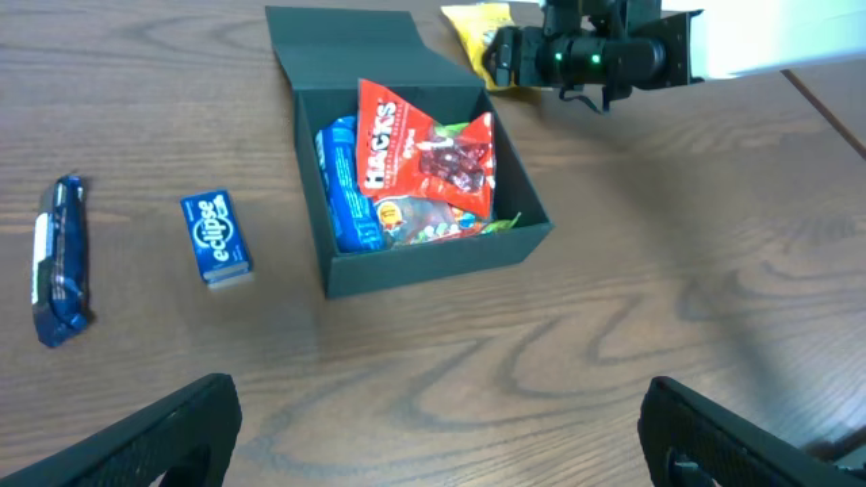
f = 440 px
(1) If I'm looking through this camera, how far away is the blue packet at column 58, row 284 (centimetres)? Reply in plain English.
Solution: 32.1 cm.
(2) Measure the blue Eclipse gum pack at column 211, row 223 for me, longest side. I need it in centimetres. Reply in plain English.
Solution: Best guess, 8.0 cm.
